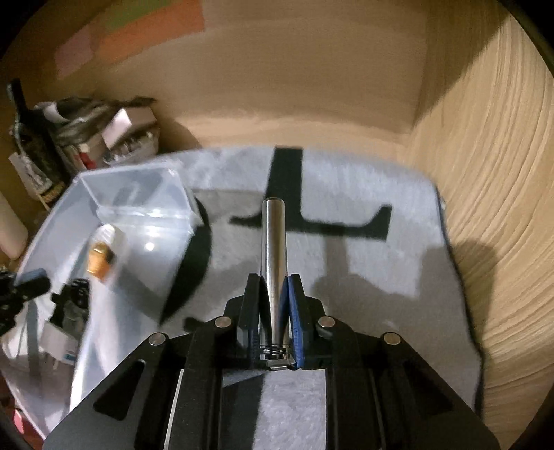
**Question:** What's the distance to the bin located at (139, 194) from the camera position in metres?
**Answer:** 0.191

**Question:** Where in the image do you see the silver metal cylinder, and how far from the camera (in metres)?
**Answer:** (274, 249), 0.123 metres

